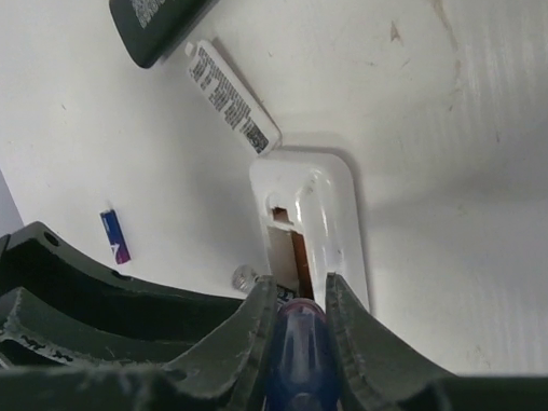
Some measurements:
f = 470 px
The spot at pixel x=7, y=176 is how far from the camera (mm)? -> 600 mm.
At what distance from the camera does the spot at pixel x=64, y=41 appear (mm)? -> 337 mm.
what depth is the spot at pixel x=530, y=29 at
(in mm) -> 118 mm.
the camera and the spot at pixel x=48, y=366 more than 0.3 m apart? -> No.
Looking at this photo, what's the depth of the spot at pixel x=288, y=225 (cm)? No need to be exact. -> 19 cm.
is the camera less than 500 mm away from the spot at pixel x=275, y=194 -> Yes.
